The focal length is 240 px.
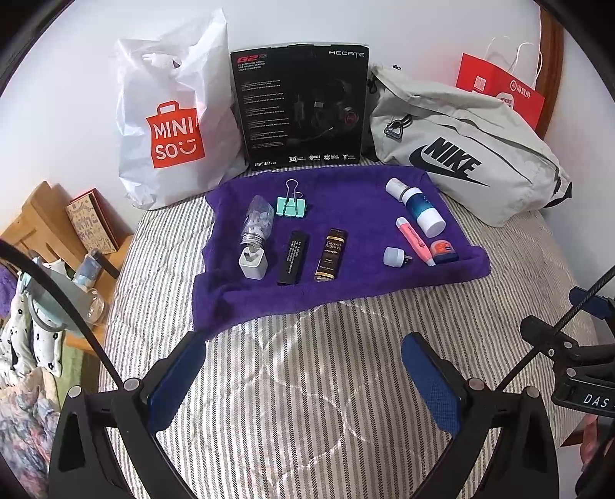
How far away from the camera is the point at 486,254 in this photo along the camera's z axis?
10.46 inches

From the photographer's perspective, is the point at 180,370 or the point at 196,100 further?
the point at 196,100

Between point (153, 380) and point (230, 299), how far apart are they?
171 mm

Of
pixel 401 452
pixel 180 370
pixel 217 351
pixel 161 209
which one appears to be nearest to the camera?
pixel 180 370

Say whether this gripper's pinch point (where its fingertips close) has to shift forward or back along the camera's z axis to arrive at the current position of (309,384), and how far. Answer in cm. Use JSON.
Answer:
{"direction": "forward", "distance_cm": 8.6}

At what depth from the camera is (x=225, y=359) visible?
23.3 centimetres

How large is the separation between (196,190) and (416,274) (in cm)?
36.0

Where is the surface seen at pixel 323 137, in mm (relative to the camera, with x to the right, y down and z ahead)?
(34, -226, 369)

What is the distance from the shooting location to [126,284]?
0.955 ft

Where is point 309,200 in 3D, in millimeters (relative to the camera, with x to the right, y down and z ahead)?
(9, -101, 353)

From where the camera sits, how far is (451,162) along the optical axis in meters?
0.30

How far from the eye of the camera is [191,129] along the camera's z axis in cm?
26.2

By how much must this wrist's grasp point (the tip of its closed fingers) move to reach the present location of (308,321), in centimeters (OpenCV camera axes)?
(0.5, 2.6, 12.3)

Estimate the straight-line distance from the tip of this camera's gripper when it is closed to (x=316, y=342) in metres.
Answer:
0.12

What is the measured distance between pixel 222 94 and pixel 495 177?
17.00 inches

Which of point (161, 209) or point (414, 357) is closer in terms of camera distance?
point (414, 357)

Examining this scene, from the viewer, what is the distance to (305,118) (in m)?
0.34

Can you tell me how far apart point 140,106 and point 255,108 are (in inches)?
7.33

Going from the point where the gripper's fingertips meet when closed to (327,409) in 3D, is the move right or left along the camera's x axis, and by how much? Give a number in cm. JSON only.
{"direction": "right", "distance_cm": 2.3}

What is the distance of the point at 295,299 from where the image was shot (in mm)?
243

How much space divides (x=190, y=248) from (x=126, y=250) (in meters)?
0.45

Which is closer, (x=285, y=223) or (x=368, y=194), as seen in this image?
(x=285, y=223)

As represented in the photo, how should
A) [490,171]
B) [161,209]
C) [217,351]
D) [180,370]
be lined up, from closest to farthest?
[180,370], [217,351], [490,171], [161,209]

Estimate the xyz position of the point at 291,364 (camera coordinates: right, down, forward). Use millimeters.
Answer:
(-13, 101, 227)

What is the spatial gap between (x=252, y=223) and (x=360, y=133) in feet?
0.84

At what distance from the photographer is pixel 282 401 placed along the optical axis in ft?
0.68

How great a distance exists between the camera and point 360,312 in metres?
0.26
